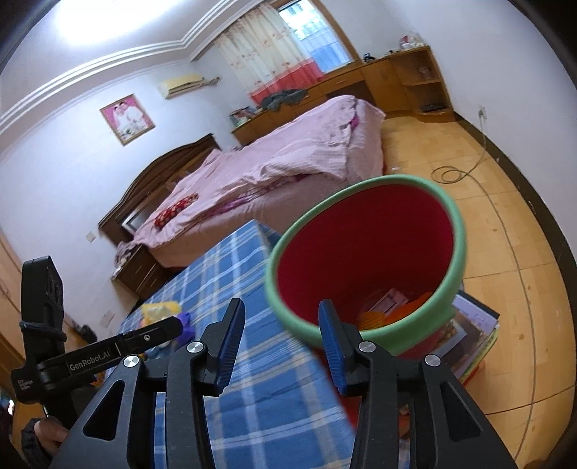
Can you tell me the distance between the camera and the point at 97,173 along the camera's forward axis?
5.426 feet

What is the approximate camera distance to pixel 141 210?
79.26 inches

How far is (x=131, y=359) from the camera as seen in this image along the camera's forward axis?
0.065 metres

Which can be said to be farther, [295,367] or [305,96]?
[305,96]

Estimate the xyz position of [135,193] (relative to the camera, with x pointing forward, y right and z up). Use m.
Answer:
(2.003, -1.616, 0.583)

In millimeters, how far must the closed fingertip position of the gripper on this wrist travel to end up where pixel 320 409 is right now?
103

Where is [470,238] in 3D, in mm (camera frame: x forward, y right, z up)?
(704, 800, 35)

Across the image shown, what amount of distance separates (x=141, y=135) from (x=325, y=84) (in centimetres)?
242.5

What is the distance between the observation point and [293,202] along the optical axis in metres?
0.864

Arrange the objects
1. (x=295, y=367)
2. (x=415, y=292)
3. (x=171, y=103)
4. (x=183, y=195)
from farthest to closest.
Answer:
(x=171, y=103) > (x=183, y=195) > (x=415, y=292) > (x=295, y=367)

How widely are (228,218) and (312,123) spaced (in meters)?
0.848

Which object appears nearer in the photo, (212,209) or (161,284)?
(212,209)

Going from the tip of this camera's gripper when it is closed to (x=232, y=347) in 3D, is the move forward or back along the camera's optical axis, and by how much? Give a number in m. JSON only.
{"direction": "back", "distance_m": 0.040}

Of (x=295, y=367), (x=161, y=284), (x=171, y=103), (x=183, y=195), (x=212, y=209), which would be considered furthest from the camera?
(x=171, y=103)

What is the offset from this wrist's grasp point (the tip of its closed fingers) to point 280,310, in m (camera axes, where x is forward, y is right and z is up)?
(0.094, -0.004, -0.029)

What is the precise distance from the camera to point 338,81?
2.231m

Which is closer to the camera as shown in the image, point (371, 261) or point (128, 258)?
point (371, 261)

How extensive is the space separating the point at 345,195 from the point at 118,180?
251.9cm

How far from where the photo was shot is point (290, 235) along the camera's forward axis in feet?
1.066

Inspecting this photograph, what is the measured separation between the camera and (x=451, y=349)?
277 millimetres

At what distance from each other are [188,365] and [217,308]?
28.5 centimetres

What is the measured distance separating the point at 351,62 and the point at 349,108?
1.967 meters

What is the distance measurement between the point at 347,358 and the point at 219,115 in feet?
12.958

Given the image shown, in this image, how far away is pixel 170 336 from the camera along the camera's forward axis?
0.159 metres

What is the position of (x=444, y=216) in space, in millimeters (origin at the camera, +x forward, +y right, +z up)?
(203, 182, 35)

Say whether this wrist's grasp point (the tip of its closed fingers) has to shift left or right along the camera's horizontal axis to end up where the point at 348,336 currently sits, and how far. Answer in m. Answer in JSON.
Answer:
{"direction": "right", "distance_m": 0.026}

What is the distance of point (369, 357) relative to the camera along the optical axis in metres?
0.070
